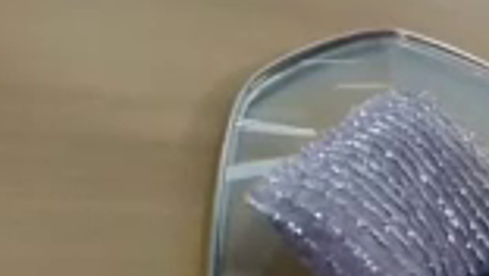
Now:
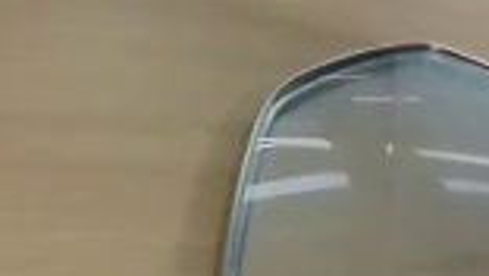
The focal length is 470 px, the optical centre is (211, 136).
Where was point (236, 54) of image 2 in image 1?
[227, 43]
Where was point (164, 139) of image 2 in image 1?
[156, 117]
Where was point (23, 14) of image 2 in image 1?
out of view
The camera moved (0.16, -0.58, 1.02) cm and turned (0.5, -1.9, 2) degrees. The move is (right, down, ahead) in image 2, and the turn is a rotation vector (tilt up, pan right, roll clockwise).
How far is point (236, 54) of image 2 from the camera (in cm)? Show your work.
Same point in image 1: (227, 43)
Lens distortion: small
Corrected for the turn = (227, 43) rotated by (-0.5, 1.9, -2) degrees = (239, 46)
Disparity in y = 46 - 54 = -8 px, too small to triangulate
Depth ~ 20.2 cm
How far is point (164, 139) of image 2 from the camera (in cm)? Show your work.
Same point in image 1: (156, 117)
Lens distortion: small
Corrected for the turn = (156, 117) rotated by (-0.5, 1.9, -2) degrees = (171, 123)
Disparity in y = 123 - 139 = -16 px
Pixels from centre = 123 - 136 = -13 px
Depth = (focal length * move down - pixels from centre * move ahead) / disparity = (470 * (-0.58) - (-13) * 1.02) / (-16) = (-272.6 - (-13.26)) / (-16) = -259.34 / (-16) = 16.2 cm
